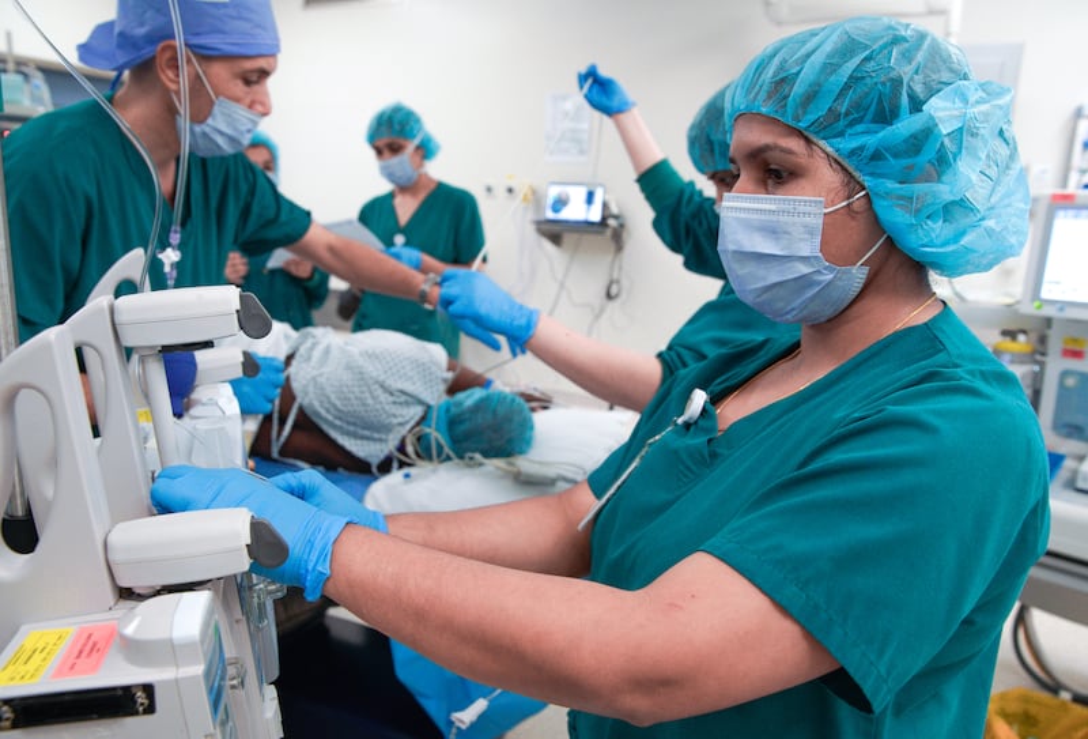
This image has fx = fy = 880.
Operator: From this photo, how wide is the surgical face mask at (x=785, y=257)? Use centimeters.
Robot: 16.2
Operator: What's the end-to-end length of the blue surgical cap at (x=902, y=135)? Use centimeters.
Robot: 29.4
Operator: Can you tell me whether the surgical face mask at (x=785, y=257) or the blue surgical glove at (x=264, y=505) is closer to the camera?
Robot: blue surgical glove
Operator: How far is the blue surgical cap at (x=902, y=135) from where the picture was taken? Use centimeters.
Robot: 81.5
